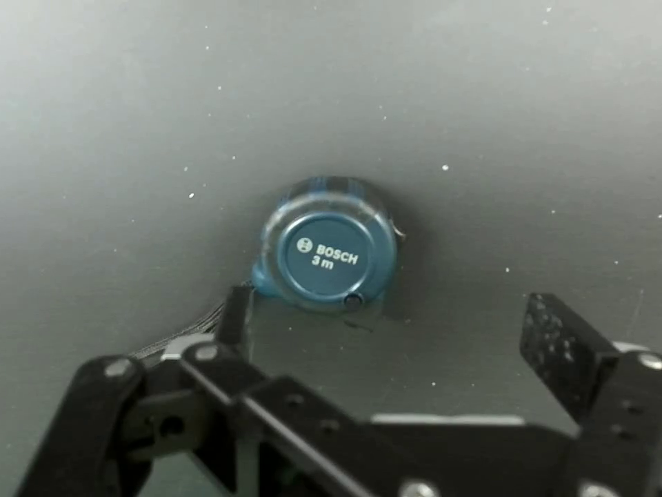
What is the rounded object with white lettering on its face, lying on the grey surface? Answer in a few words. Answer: A Bosch tape measure
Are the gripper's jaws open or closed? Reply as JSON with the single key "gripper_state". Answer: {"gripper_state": "open"}
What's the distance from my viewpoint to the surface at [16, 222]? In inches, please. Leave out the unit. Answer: 10
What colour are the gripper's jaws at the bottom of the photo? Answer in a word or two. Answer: Black
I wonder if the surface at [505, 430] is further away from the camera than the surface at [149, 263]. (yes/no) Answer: No
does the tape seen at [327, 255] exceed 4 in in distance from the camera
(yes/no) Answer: Yes
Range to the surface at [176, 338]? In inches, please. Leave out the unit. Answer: 11
